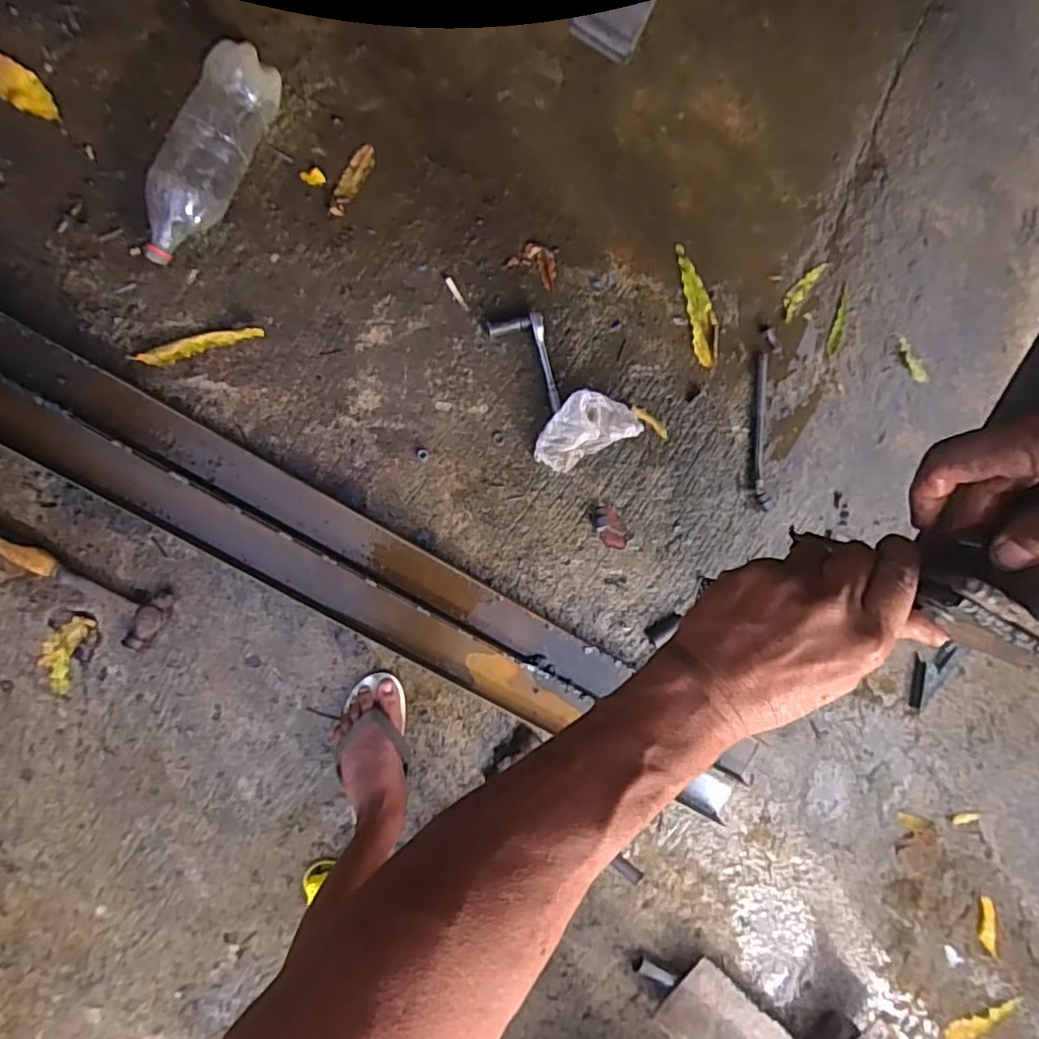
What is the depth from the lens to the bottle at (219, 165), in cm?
79.5
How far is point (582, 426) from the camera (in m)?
0.91
